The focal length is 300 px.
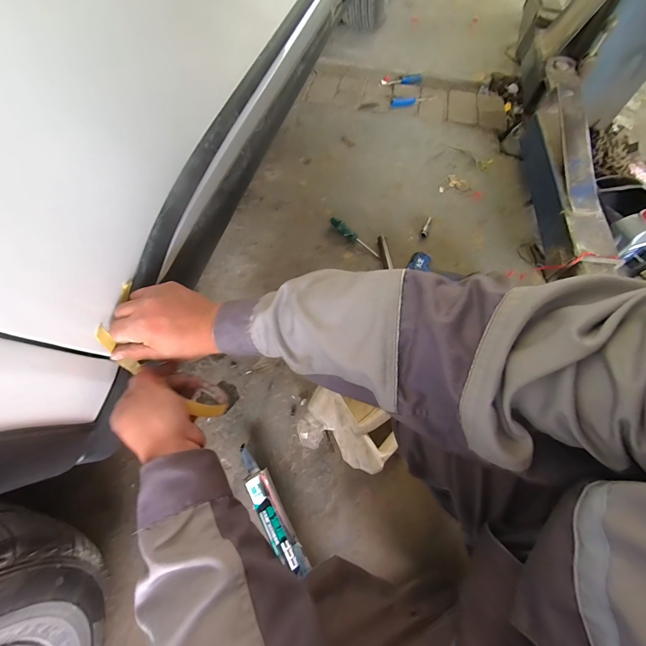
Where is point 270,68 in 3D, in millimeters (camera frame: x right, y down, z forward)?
(-94, -454, 530)

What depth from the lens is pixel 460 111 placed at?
1.130 meters

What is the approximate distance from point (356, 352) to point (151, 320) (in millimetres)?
212

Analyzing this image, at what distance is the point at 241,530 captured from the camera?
268 mm

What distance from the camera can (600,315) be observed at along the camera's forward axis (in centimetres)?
16.7

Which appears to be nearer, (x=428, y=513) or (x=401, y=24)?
(x=428, y=513)

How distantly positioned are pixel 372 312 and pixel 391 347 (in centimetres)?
3.5

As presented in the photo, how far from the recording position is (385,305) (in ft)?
0.847

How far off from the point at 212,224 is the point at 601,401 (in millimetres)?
505

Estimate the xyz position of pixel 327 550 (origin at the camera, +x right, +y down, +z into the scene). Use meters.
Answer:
(0.009, 0.421, 0.549)

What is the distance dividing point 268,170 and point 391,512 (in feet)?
3.435

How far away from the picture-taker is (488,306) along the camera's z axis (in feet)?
0.682

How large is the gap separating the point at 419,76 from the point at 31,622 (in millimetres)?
1843

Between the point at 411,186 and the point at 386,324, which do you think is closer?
the point at 386,324

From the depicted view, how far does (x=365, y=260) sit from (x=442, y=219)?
0.990ft

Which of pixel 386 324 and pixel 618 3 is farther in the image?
pixel 618 3

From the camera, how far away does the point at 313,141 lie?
42.65 inches

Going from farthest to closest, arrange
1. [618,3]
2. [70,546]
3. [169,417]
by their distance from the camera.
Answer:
[618,3] → [70,546] → [169,417]

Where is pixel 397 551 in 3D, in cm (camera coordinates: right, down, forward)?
(13.8, 42.2, 54.8)

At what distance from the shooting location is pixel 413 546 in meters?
0.546

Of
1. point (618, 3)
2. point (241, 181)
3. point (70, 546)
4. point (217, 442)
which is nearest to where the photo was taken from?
point (70, 546)

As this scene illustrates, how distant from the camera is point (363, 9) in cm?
128.1

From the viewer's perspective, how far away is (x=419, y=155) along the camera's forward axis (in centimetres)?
101.8
